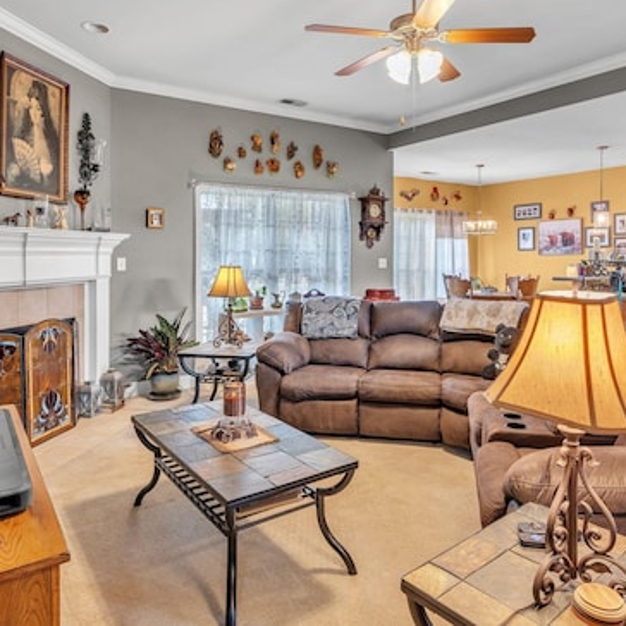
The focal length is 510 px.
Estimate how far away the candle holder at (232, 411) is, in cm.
233.2
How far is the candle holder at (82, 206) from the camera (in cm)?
405.1
